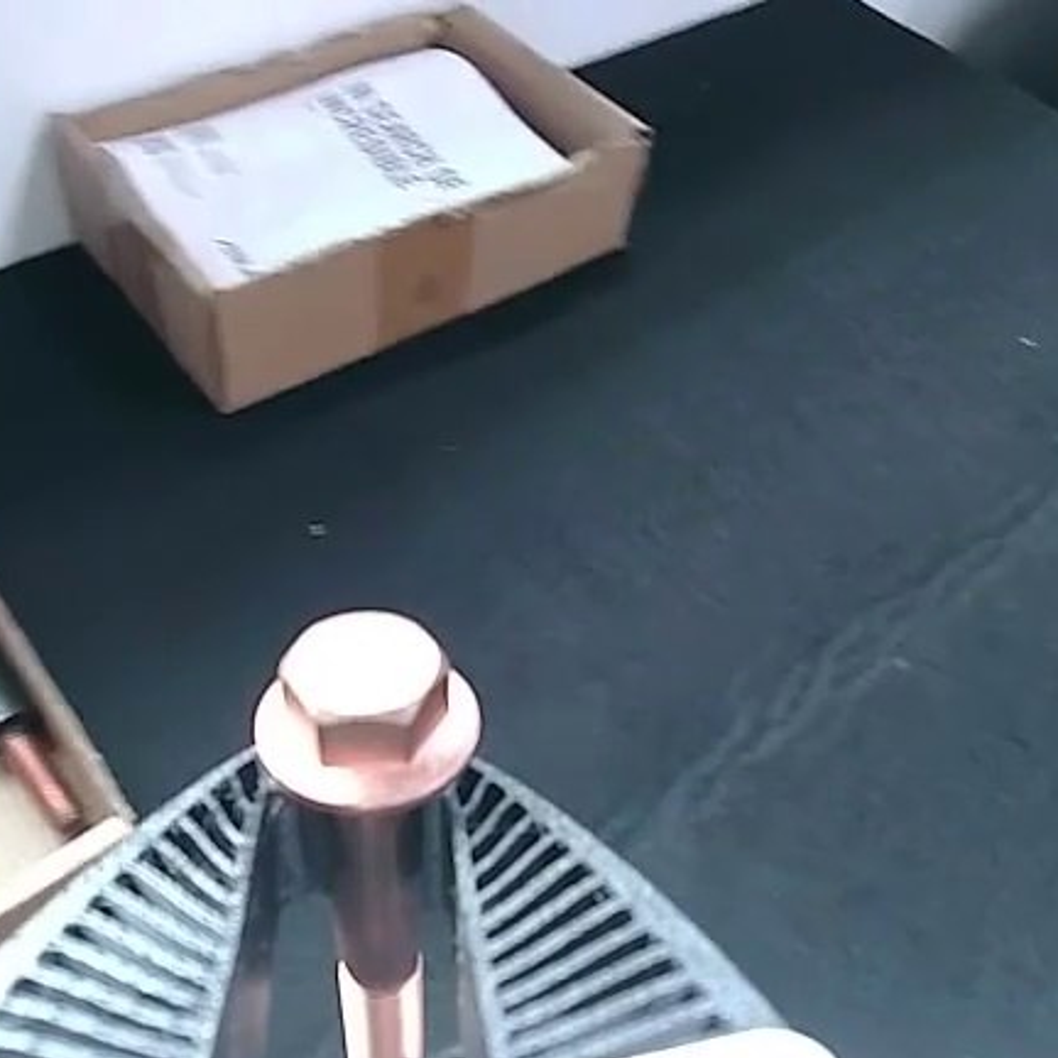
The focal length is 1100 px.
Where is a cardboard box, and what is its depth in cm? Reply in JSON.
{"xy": [248, 341], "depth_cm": 37.8}
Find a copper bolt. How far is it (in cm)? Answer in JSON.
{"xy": [368, 723], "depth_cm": 10.7}
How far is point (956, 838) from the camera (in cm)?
31.8
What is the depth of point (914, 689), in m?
0.349
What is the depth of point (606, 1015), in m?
0.084
